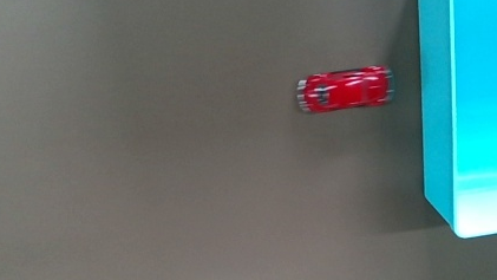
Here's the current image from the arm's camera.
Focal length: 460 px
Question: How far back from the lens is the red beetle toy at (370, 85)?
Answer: 546 mm.

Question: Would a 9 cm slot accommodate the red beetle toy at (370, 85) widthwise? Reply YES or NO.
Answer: YES.

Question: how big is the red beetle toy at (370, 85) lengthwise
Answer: 117 mm.

